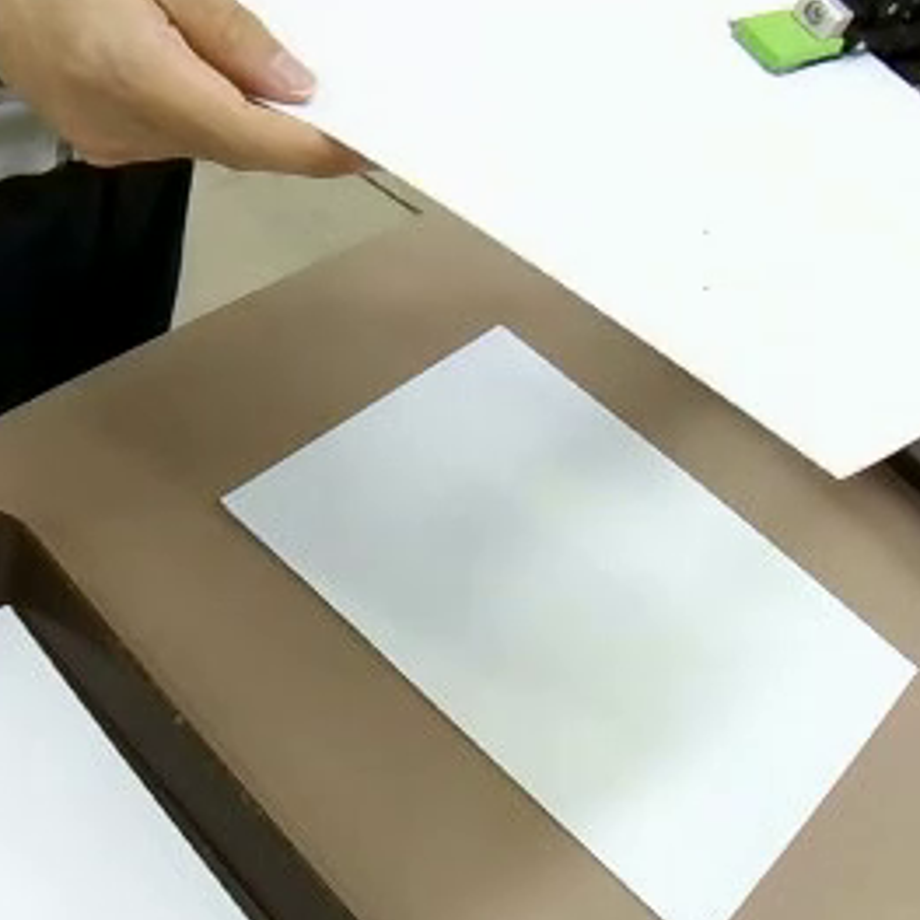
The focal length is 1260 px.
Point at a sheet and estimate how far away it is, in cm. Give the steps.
Position in the image: (620, 641)
Endpoints: (376, 404), (810, 815)
Span in the image = √((810 − 376)² + (815 − 404)²) = 598 px
Real span ≈ 29.7 cm
Distance from the camera = focal length × real span / span in the image = 1260 × 29.7 / 598 = 62.6 cm
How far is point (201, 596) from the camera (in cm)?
56.2
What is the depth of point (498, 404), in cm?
65.7
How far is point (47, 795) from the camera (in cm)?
49.1
